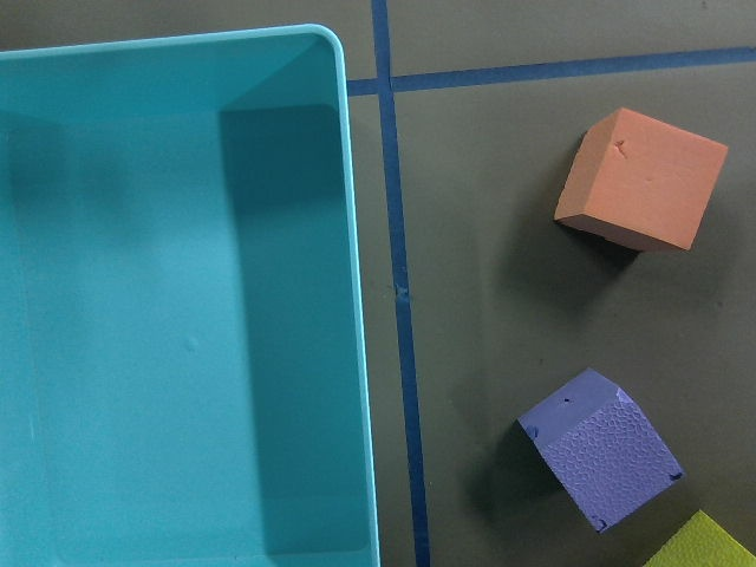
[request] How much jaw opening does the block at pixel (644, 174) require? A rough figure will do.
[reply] 8 centimetres
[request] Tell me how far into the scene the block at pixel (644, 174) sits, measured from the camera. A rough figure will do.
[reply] 30 centimetres
